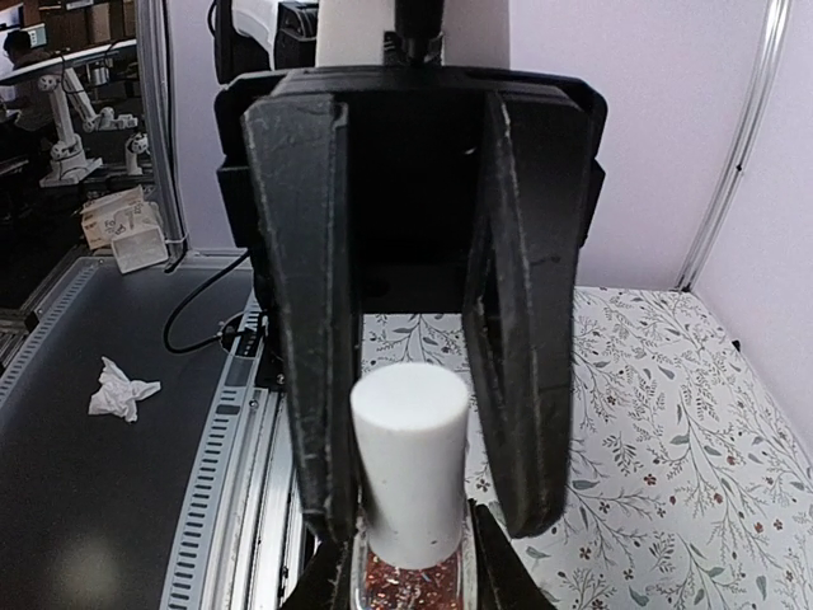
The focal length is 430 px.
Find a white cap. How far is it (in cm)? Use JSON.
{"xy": [410, 407], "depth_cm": 5.3}
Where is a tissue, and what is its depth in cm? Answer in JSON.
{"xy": [117, 397], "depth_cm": 42.8}
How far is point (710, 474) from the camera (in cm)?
43.2
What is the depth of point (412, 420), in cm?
5.1
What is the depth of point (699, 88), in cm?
57.4
